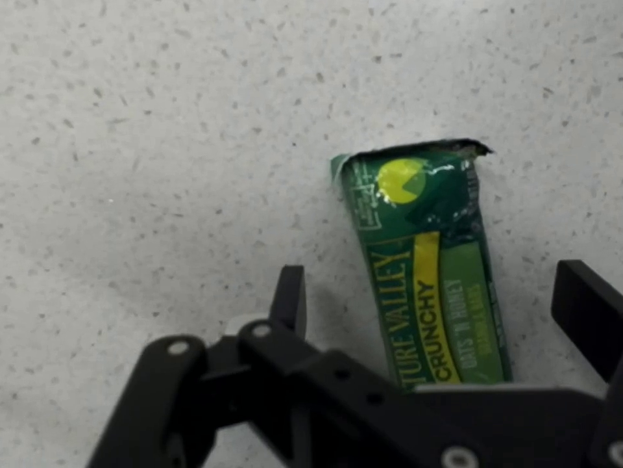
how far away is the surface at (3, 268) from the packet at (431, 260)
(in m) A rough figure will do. 0.16 meters
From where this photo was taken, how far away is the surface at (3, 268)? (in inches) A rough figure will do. 7 inches
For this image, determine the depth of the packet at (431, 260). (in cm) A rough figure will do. 15 centimeters
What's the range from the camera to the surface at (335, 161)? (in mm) 155 millimeters
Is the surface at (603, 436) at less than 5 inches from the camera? yes
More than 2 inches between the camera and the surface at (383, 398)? yes
